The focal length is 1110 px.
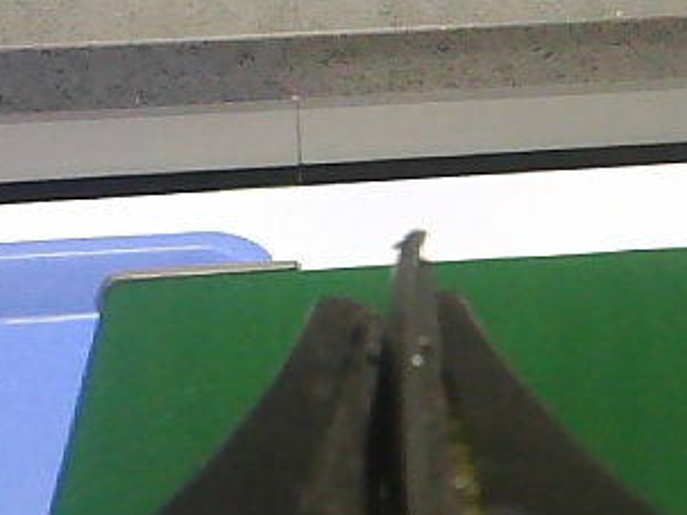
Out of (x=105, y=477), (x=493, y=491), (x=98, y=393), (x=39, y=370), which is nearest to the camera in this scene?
(x=493, y=491)

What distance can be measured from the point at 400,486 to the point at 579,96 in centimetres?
53.7

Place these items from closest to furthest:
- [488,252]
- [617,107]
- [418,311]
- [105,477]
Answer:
[418,311] → [105,477] → [488,252] → [617,107]

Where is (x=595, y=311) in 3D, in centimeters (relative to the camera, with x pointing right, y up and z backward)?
(9.5, -2.0, -42.1)

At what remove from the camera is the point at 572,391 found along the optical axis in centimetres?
38.9

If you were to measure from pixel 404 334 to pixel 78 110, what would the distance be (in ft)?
1.72

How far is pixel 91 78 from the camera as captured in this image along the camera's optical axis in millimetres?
589

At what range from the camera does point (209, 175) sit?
25.26 inches

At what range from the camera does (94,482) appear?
37.1 cm

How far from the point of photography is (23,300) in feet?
1.76

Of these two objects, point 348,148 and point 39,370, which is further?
point 348,148

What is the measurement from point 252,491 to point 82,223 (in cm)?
55.0

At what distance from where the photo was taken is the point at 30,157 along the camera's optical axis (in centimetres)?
62.5

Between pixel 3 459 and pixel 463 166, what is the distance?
29.6 centimetres

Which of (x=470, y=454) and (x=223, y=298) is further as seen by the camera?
(x=223, y=298)

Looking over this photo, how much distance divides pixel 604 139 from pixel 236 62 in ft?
0.70

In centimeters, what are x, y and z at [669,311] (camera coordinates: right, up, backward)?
(12.2, -2.0, -41.8)

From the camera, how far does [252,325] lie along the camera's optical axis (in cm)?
42.6

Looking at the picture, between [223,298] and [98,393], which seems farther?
[223,298]

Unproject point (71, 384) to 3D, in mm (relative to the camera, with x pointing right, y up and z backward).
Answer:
(-118, -54, -503)

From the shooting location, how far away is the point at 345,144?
0.63 m

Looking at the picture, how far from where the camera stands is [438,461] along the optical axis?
0.09 metres

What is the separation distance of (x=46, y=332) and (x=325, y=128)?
0.613 feet
